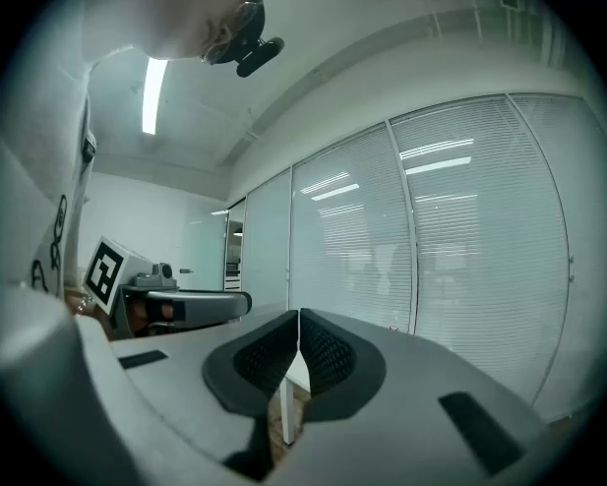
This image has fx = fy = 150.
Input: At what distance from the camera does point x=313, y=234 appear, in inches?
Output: I'd say 53.8 in.
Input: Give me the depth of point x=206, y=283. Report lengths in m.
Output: About 2.684 m from the camera.
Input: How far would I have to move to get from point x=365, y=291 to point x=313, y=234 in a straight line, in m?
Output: Approximately 0.668 m.
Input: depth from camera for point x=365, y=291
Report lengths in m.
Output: Roughly 0.996 m from the viewpoint.
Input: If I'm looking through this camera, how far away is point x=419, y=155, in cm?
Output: 78.2 cm from the camera.
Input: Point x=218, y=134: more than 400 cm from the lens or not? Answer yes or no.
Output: no
